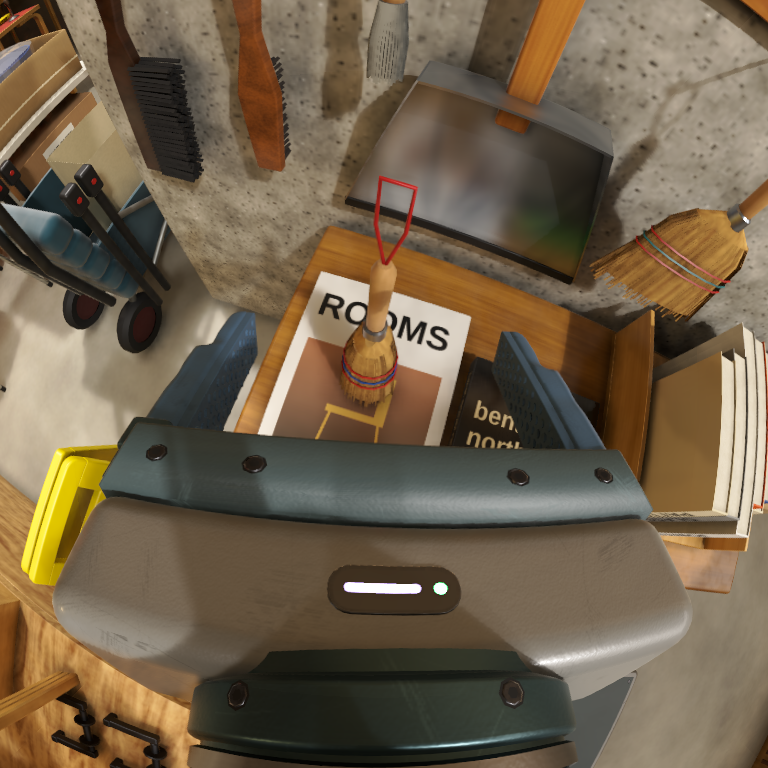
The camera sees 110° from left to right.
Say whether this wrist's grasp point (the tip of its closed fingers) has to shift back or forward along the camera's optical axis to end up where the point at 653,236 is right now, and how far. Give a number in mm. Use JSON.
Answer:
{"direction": "forward", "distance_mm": 140}

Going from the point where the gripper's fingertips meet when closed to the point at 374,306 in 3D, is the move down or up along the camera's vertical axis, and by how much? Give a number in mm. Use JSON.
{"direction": "up", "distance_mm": 40}

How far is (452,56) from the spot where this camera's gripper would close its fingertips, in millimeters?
339

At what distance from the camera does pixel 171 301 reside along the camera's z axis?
3.710 ft

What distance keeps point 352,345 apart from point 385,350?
3.2cm

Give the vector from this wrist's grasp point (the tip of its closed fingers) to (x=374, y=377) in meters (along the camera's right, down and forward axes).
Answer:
(-0.007, 0.011, 0.246)

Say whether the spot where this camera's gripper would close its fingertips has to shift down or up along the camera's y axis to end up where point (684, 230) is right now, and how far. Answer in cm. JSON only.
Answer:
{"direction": "up", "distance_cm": 12.3}

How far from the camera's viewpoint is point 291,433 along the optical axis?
50.1cm

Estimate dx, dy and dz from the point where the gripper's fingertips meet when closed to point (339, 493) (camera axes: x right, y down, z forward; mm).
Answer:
(-5, 37, -96)

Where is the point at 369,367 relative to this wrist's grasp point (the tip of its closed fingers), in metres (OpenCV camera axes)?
(-0.011, 0.002, 0.220)

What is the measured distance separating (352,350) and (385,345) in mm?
33

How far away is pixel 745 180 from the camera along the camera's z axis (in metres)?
0.263

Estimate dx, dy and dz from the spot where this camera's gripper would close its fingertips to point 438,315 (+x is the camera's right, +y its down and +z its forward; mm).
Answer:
(81, -81, 401)

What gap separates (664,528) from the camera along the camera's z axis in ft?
1.369

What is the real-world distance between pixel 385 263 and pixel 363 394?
9.72 inches

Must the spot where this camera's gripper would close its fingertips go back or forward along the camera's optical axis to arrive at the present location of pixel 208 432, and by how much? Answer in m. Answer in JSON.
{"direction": "back", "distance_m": 0.087}

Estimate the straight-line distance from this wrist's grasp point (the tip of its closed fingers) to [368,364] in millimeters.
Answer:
214

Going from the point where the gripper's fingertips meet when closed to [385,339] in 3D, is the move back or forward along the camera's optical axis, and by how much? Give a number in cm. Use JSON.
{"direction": "forward", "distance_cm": 20.0}

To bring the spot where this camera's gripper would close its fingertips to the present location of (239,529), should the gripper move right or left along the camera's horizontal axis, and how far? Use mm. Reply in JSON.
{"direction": "left", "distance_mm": 20}

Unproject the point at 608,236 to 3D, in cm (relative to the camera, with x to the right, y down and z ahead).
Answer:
(29.6, -19.5, 44.5)
